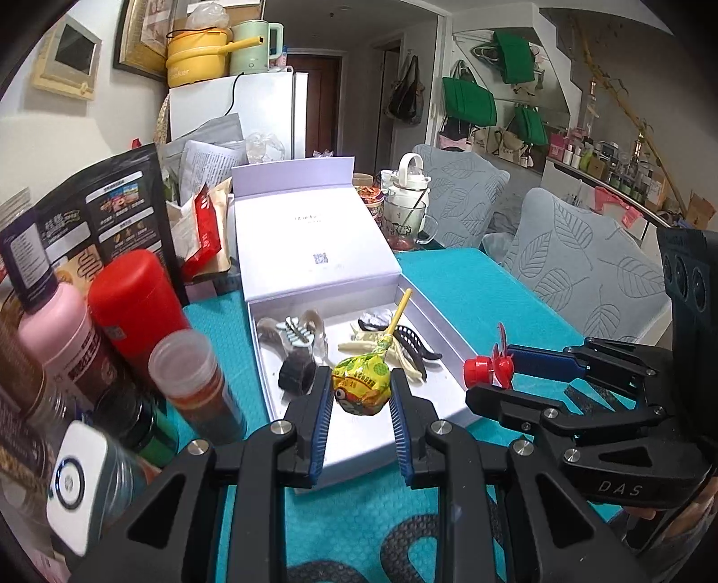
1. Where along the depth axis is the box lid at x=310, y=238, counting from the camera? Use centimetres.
about 39.6 cm
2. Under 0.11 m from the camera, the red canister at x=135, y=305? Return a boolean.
false
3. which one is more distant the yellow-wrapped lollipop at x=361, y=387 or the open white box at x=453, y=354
the open white box
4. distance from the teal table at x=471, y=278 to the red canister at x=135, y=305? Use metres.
about 0.523 m
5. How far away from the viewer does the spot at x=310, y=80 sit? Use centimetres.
about 276.2 cm
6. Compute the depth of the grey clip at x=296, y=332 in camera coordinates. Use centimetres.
about 30.9 cm
